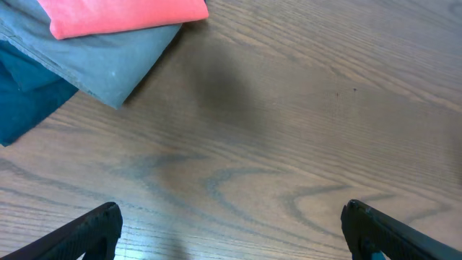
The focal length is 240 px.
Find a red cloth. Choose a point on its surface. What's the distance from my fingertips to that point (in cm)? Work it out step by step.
Where the fingertips would meet: at (230, 213), depth ≈ 9.5 cm
Red cloth: at (82, 17), depth ≈ 21.1 cm
Forward = object depth − fingertip depth = 21.1 − 9.5 = 11.6 cm
Right of the fingertips ≈ -13.5 cm
Down from the fingertips ≈ -13.6 cm
Distance = √(forward² + right² + down²) = √(11.6² + (-13.5)² + (-13.6)²) = 22.4 cm
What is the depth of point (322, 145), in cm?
35.3
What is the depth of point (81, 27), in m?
0.215
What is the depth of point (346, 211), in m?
0.095
